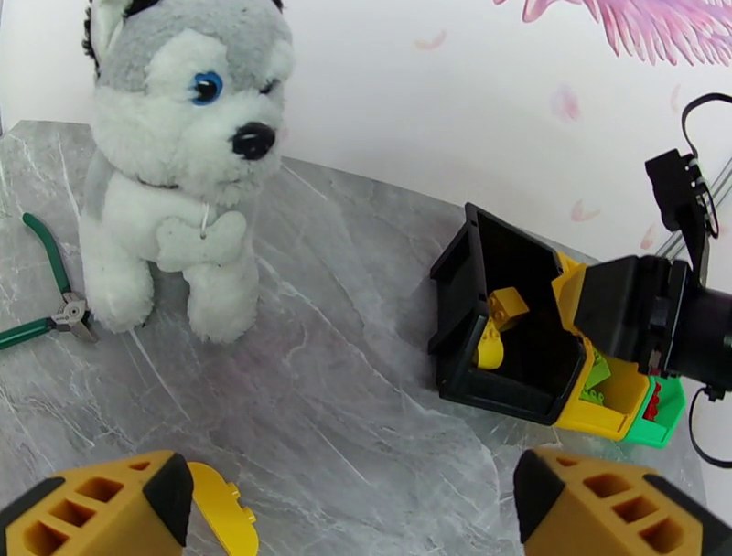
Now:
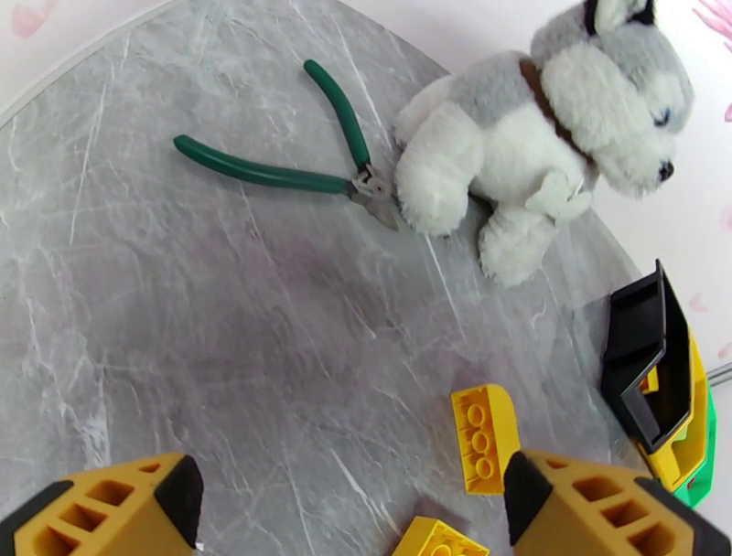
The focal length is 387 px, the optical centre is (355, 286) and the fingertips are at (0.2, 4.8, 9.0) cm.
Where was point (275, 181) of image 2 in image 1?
[1, 345]
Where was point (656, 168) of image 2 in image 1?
[226, 152]
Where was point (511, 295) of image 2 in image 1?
[249, 345]
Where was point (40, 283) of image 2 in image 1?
out of view
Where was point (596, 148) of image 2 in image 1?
[163, 178]
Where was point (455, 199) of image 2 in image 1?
[125, 291]
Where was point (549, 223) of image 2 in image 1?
[216, 266]
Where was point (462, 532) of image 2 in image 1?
out of view
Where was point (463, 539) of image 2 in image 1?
out of view
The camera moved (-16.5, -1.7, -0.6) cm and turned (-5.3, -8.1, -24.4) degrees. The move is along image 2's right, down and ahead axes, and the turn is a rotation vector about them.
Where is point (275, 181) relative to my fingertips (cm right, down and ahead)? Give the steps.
Match in image 1: (1, 345)
Lens distortion: too large to triangulate
Depth ~ 20.5 cm
Right of the camera ~ -4.4 cm
Down from the camera ~ -5.8 cm
Offset = (right, down, depth) - fingertips = (-4.4, -5.8, 20.5) - (0.2, 4.8, 9.0) = (-4.6, -10.6, 11.5) cm
If I closed now, would that point be between the fingertips? no
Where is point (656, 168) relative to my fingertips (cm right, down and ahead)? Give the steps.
Match in image 1: (226, 152)
Lens distortion: too large to triangulate
Depth ~ 14.7 cm
Right of the camera ~ 16.2 cm
Down from the camera ~ -6.4 cm
Offset = (right, down, depth) - fingertips = (16.2, -6.4, 14.7) - (0.2, 4.8, 9.0) = (16.0, -11.2, 5.7) cm
If I closed now, would that point be between the fingertips? no
